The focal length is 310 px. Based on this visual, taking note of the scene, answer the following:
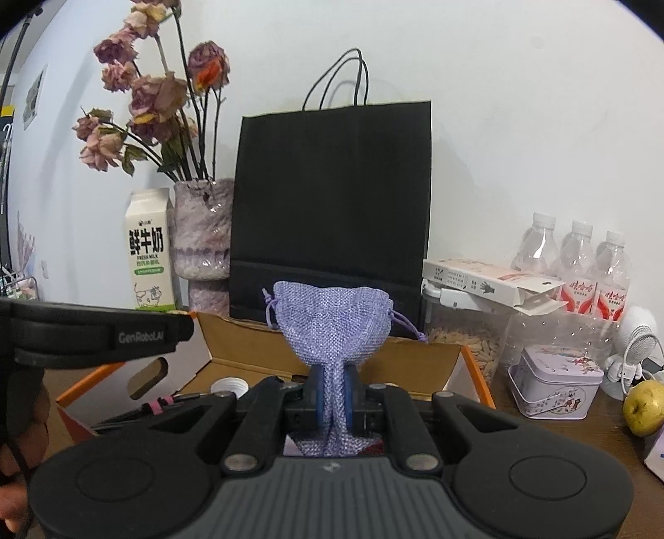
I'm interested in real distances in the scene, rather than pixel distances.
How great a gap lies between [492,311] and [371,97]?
338 millimetres

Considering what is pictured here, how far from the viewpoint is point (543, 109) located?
0.960ft

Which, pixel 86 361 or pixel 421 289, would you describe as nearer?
pixel 86 361

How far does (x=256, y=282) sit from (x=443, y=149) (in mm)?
312

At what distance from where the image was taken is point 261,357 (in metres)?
0.362

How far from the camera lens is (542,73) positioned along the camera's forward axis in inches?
10.73

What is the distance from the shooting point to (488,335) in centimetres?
31.8

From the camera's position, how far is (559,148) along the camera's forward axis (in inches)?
11.90

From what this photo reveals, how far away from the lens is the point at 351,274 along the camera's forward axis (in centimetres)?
34.4

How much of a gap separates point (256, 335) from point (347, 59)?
0.394 metres

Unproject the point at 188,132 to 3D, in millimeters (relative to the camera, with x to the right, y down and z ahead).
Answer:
(-212, -245, 371)

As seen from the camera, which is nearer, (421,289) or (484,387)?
(484,387)

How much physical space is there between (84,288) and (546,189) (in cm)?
126.7

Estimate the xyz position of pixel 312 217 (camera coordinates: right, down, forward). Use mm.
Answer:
(-23, -94, 345)

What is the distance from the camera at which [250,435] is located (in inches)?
2.59

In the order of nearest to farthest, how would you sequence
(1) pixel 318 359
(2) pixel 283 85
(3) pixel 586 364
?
(1) pixel 318 359 < (3) pixel 586 364 < (2) pixel 283 85

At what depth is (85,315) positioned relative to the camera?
0.240ft

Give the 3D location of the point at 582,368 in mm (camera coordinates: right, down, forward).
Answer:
(288, 80, 262)

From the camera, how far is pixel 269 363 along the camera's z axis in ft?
1.190

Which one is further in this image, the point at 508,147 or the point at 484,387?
the point at 508,147

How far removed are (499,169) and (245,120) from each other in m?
0.346

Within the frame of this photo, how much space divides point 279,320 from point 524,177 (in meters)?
0.377

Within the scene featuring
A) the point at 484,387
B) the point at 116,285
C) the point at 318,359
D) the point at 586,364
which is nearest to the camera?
the point at 318,359
